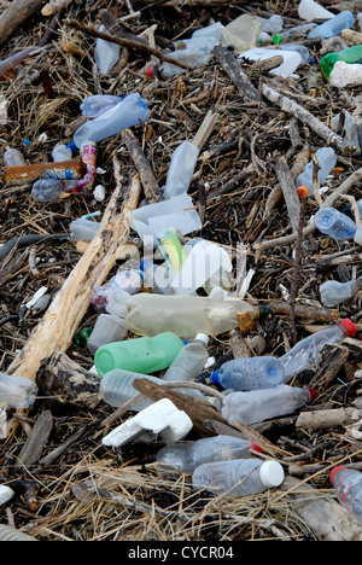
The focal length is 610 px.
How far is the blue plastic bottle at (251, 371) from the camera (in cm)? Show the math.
Endpoints: (209, 378), (283, 370)
Real size: about 34.0 cm
Size in the image = sqrt((283 - 209)^2 + (378 - 370)^2) = 74 px
Depth = focal length * real size / size in the image = 610 * 34.0 / 74 = 280.3 cm
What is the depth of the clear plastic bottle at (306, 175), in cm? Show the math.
Endpoints: (333, 149), (306, 186)
Real size: about 29.0 cm
Size in the image = sqrt((333 - 306)^2 + (186 - 149)^2) = 46 px
Depth = focal length * real size / size in the image = 610 * 29.0 / 46 = 384.6 cm
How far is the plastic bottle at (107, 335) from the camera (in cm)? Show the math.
Endpoints: (124, 320), (91, 354)
Real size: about 26.7 cm
Size in the image = sqrt((124 - 91)^2 + (354 - 320)^2) = 47 px
Depth = focal length * real size / size in the image = 610 * 26.7 / 47 = 346.5 cm
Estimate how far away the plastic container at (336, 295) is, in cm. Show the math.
Endpoints: (319, 289), (357, 289)
Real size: about 19.2 cm
Size in the image = 357 - 319 = 38 px
Depth = focal length * real size / size in the image = 610 * 19.2 / 38 = 308.2 cm
